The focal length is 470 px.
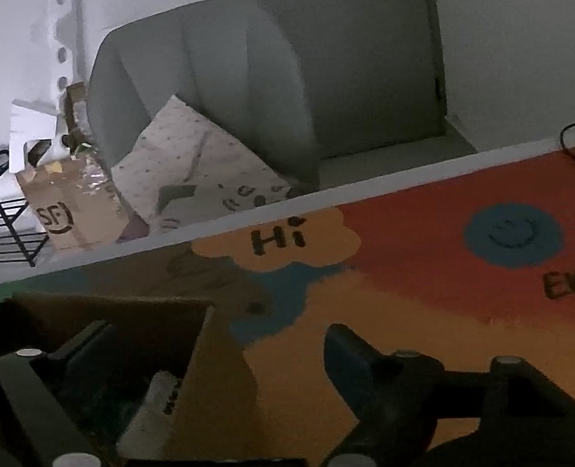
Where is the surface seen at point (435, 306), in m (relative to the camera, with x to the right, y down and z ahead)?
(0.111, 0.054, 0.338)

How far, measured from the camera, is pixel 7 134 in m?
1.739

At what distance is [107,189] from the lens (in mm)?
1637

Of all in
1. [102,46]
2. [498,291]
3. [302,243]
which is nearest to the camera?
[498,291]

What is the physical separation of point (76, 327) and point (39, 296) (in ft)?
0.101

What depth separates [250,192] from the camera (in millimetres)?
911

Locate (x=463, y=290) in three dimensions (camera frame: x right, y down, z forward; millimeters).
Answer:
(137, 44, 344)

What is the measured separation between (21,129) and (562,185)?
1.658 metres

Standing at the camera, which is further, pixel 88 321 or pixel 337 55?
pixel 337 55

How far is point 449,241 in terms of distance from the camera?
0.391m

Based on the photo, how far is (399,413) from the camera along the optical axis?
7.4 centimetres

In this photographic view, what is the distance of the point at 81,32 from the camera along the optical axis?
1.547 metres

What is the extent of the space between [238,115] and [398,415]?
3.131 feet

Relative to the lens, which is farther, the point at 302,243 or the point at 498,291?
the point at 302,243

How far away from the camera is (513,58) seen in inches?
49.18

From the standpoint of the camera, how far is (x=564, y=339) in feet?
0.928

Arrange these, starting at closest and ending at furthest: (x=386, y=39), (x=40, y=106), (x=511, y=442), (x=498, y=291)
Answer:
1. (x=511, y=442)
2. (x=498, y=291)
3. (x=40, y=106)
4. (x=386, y=39)

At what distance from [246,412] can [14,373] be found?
19.3cm

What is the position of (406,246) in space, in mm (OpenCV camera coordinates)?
(103, 11, 400)

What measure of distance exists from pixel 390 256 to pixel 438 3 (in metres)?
1.635

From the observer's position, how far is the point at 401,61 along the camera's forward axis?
1.817 metres

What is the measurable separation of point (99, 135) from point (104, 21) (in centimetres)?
94.0

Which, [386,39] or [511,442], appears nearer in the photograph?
[511,442]
